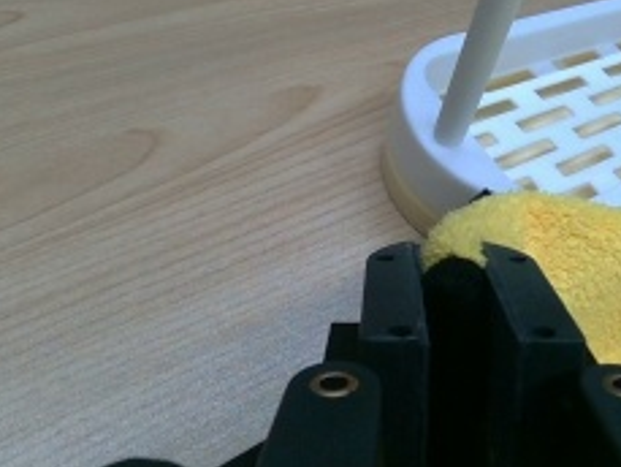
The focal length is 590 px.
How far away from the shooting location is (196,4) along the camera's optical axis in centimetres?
20.3

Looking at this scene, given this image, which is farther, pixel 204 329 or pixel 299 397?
pixel 204 329

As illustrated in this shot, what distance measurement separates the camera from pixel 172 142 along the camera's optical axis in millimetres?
165

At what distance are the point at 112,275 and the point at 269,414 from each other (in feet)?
0.158

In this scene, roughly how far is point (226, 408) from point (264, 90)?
9.8 cm

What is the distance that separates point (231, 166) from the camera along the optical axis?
0.161 m

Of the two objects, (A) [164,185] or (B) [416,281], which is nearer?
(B) [416,281]

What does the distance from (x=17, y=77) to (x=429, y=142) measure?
11.6 cm

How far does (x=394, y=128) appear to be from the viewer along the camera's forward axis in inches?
5.91

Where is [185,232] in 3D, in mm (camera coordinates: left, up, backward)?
(30, 0, -147)

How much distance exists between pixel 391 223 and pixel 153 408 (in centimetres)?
7.3

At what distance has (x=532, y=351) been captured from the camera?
0.233ft

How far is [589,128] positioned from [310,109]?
0.083 meters

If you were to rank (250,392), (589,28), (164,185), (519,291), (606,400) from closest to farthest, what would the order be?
1. (606,400)
2. (519,291)
3. (250,392)
4. (164,185)
5. (589,28)

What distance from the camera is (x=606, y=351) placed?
4.68 inches

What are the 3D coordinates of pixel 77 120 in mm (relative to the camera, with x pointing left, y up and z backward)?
(61, 30, -166)

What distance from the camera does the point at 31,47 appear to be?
0.597 feet

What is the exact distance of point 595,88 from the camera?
17.8cm

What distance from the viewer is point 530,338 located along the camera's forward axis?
7.2 centimetres

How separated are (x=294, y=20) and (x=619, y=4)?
0.111 metres

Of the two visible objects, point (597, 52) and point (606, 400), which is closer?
point (606, 400)

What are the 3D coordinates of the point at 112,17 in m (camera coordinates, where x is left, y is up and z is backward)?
(0.060, 0.067, -0.194)

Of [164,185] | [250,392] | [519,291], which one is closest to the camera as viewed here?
[519,291]
